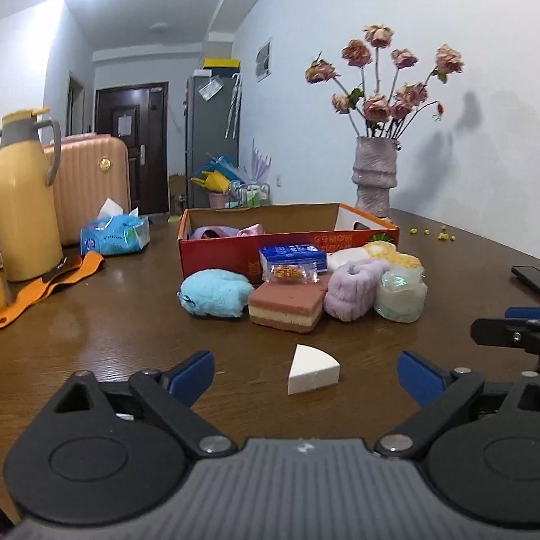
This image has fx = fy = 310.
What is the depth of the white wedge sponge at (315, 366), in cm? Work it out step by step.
True size ~ 3.5 cm
Edge pixels: (310, 391), (319, 349)
Size in pixels = sqrt((319 - 310)**2 + (391 - 349)**2) = 43 px
Depth = focal length * true size / size in pixels = 310 * 3.5 / 43 = 25.2 cm
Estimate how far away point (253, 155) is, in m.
2.56
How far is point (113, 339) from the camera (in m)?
0.28
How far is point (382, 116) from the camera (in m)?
0.65
